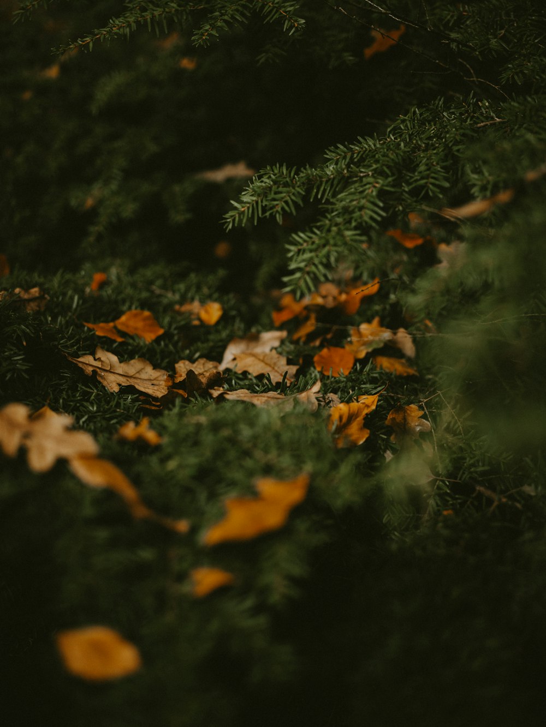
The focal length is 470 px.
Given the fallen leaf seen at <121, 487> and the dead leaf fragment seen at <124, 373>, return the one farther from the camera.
The dead leaf fragment.

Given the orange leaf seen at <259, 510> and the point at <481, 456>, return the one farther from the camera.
The point at <481, 456>.

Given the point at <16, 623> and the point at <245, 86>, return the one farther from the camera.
The point at <245, 86>.

